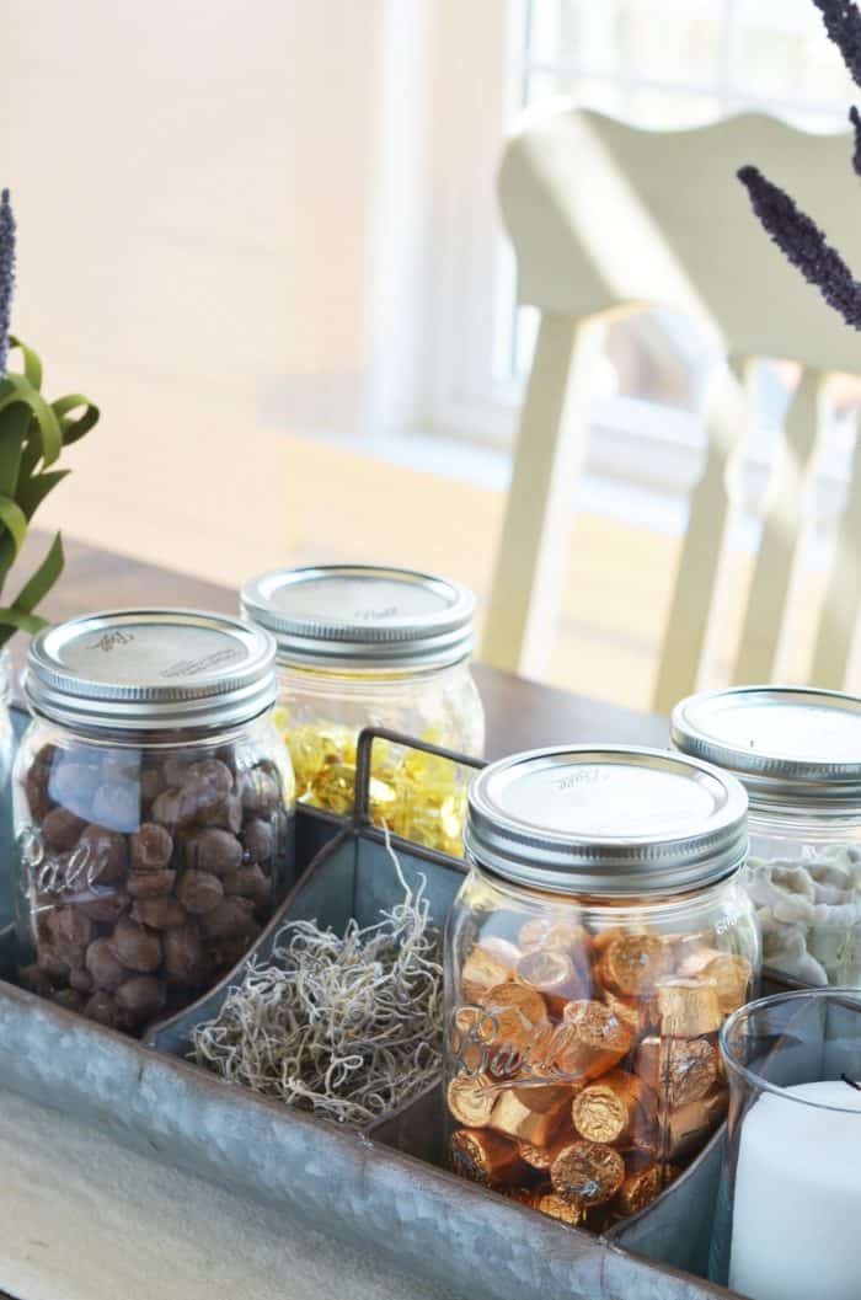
- the glass mason jar with chocolate candy near <594, 973> len: 125 mm
- the silver metal jar lid near <608, 820> measured length: 72 mm
- the glass mason jar with chocolate candy near <594, 973> physical width: 79 mm
